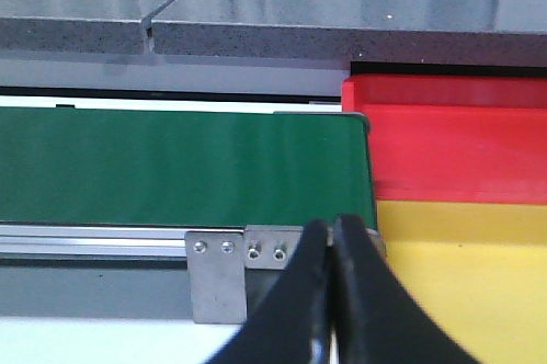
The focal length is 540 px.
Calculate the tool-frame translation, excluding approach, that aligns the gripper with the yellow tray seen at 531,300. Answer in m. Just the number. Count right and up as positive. 0.125, -0.167
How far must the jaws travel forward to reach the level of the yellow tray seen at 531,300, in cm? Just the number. 18.9
